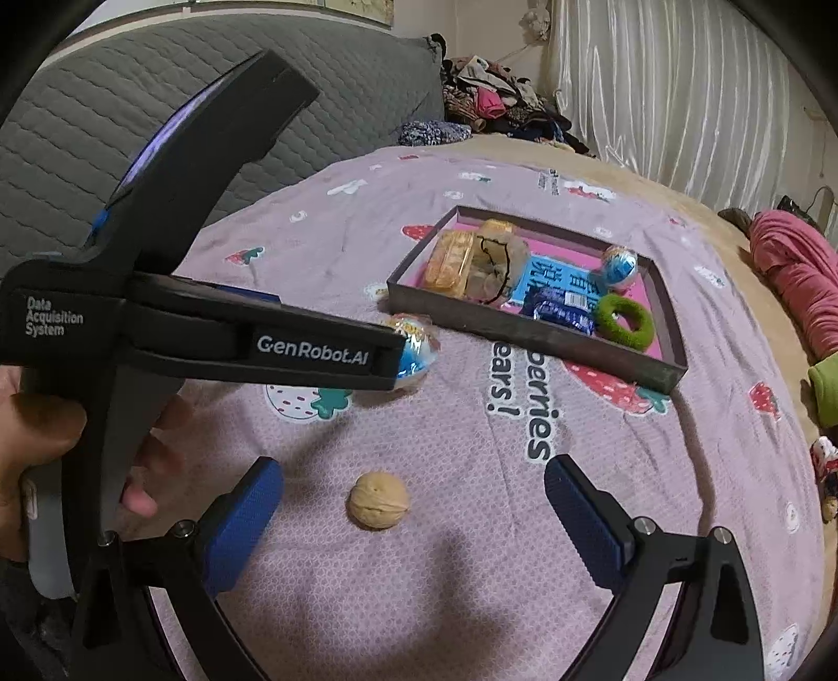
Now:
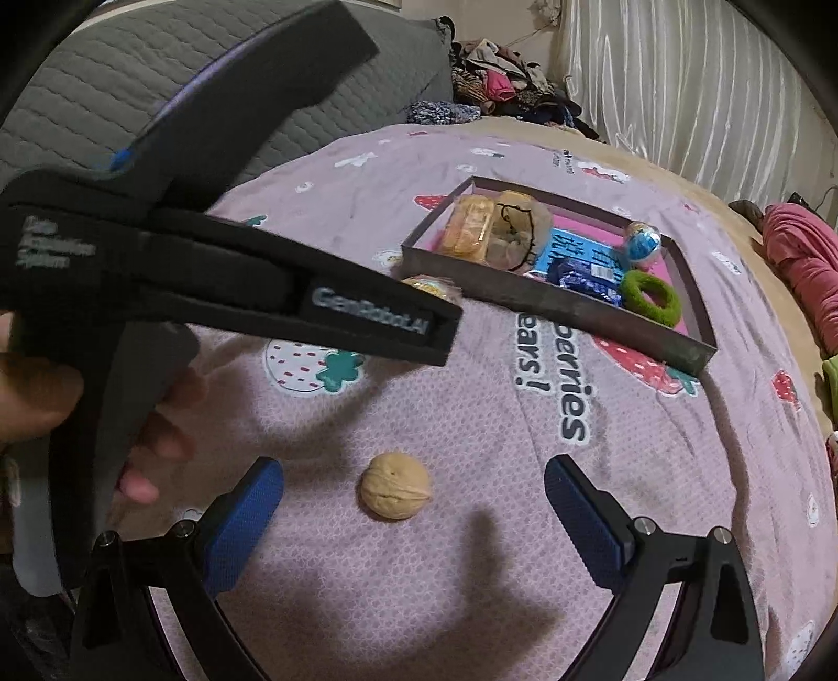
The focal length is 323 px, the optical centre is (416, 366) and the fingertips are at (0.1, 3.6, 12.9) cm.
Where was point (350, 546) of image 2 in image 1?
[340, 550]
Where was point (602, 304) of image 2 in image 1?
[571, 333]
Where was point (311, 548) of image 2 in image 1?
[307, 551]
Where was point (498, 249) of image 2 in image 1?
[477, 281]
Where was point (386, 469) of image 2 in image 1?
[370, 485]
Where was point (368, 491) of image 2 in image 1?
[356, 504]
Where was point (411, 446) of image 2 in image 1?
[392, 466]
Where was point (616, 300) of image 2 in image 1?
[588, 327]
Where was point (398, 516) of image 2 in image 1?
[380, 525]
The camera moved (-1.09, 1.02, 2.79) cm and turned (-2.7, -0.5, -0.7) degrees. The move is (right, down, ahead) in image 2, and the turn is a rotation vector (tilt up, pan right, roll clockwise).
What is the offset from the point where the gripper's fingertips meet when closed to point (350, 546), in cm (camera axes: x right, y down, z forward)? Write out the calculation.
Same point in image 1: (340, 550)
Lens distortion: too large to triangulate
Depth by eye: about 13.4 cm
Right of the camera: about -3.1 cm
Down from the camera: about 8.6 cm
From the fingertips = (right, down, depth) - fingertips = (-3.1, 8.6, 13.4) - (0.1, 3.6, 12.9) = (-3.2, 5.0, 0.5) cm
Would closing now pinch that exact spot? no
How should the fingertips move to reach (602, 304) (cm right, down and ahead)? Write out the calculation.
Same point in image 1: (571, 333)
Lens distortion: too large to triangulate
Depth by eye: about 21.9 cm
Right of the camera: about 14.6 cm
Down from the camera: about -4.9 cm
From the fingertips = (right, down, depth) - fingertips = (14.6, -4.9, 21.9) - (0.1, 3.6, 12.9) = (14.5, -8.5, 9.0) cm
Would closing now pinch that exact spot? no
